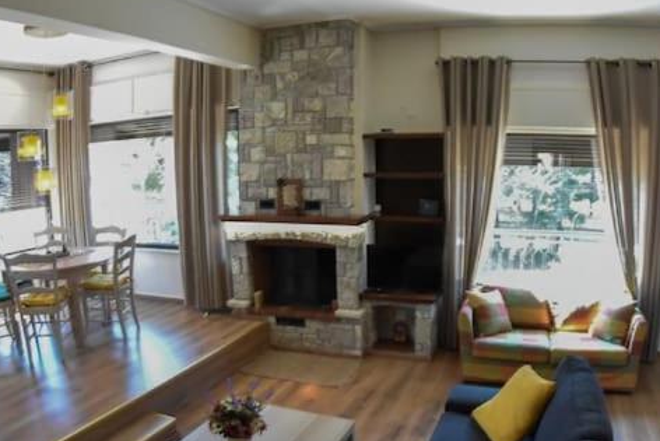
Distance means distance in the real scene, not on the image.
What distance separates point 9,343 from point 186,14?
331 centimetres

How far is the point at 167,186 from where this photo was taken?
5.68 metres

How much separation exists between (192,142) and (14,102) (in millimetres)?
2212

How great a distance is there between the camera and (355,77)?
423cm

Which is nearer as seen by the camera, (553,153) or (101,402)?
(101,402)

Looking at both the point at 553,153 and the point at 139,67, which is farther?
the point at 139,67

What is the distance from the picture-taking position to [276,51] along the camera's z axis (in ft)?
14.8

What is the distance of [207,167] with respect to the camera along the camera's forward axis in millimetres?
5099

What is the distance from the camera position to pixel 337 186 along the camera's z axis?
4.33 m

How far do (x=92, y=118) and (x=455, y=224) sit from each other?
433cm

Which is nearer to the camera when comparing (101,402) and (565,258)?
(101,402)

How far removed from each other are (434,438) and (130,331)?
3358 mm

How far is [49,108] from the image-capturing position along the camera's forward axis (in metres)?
6.14

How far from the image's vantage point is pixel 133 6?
3242 mm

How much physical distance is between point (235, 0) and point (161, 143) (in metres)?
2.42

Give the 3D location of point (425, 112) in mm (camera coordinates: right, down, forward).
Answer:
(953, -997, 4422)

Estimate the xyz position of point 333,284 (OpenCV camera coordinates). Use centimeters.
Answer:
(9, 65, 463)

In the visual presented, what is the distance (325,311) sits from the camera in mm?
4443

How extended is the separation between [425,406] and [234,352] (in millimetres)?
1751

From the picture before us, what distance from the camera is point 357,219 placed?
13.8 ft

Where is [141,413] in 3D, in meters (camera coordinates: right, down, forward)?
(-1.24, 1.34, 3.38)

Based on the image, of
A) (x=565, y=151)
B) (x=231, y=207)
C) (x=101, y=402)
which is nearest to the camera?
(x=101, y=402)

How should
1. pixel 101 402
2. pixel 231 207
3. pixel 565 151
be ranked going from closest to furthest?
pixel 101 402 < pixel 565 151 < pixel 231 207
